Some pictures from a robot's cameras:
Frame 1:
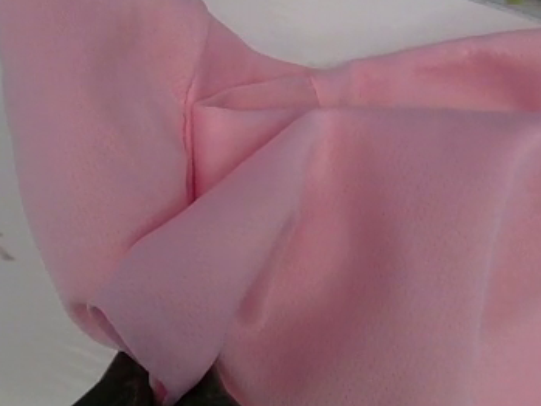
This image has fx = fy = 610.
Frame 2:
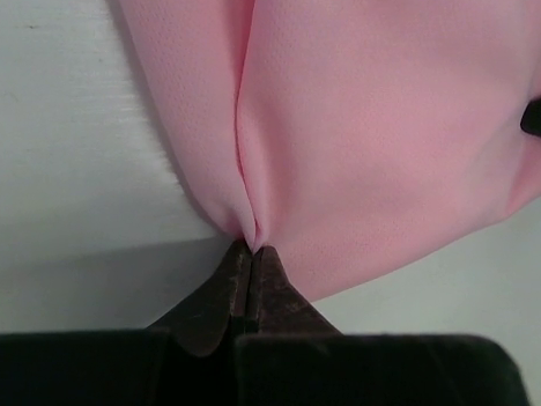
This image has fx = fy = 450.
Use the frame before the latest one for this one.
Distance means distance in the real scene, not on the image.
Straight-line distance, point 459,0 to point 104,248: 15 cm.
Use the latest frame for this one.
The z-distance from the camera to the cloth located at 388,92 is 15 cm.
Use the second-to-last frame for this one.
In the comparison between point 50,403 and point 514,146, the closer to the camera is point 514,146.
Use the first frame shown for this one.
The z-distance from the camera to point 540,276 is 18 cm.
